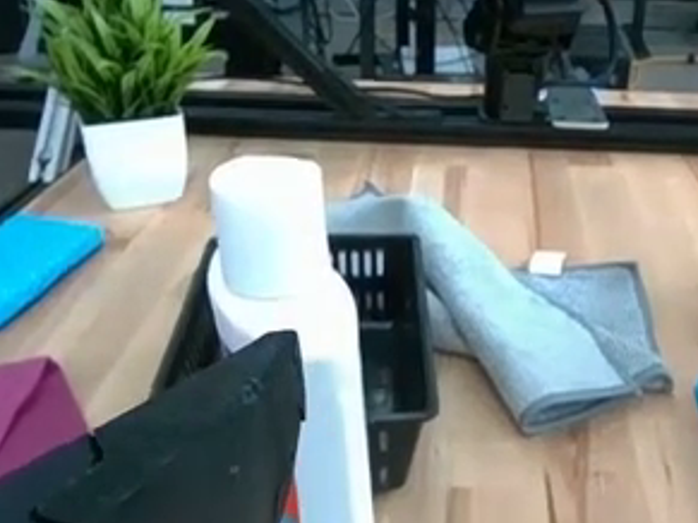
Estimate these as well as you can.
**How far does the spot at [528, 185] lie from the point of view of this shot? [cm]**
~62.0 cm.

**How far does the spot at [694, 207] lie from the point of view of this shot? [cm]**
~57.2 cm.

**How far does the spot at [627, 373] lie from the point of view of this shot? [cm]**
~38.0 cm.

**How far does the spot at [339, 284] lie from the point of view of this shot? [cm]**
~20.2 cm.

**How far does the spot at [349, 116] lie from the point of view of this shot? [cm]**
~71.9 cm.

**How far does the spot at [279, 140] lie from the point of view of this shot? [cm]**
~71.8 cm.

